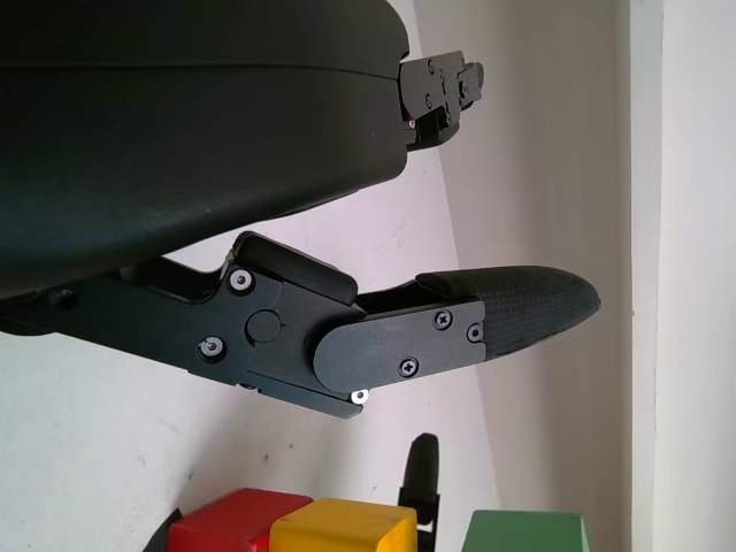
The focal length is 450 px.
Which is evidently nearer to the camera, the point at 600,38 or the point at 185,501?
the point at 185,501

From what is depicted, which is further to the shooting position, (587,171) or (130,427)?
(587,171)

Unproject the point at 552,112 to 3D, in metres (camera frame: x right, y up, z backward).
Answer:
(0.192, 0.167, -0.466)

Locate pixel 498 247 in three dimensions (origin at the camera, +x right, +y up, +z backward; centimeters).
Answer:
(16.1, 3.0, -55.4)

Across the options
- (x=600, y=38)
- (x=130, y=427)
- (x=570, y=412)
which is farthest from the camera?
(x=570, y=412)

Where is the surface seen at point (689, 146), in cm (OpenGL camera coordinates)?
(31.1, 12.1, -43.1)

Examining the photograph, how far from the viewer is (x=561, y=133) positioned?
0.47 metres

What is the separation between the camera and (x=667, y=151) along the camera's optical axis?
0.43 metres

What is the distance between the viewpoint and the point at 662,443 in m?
0.55

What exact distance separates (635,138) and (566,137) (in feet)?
0.22

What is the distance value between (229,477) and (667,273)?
18.57 inches

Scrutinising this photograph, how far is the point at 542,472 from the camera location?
0.64m

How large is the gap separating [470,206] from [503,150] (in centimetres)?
7.8

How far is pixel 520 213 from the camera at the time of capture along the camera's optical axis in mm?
524

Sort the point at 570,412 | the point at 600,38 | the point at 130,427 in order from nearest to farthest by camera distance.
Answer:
the point at 130,427, the point at 600,38, the point at 570,412

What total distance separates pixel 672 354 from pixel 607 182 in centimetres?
21.3

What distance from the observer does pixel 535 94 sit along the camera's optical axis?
469 mm

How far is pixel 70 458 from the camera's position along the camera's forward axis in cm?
14.9

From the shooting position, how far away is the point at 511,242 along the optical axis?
1.780 ft

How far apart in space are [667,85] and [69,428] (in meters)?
0.51

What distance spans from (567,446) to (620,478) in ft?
0.23

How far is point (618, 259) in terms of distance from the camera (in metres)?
0.48

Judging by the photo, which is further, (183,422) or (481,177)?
(481,177)
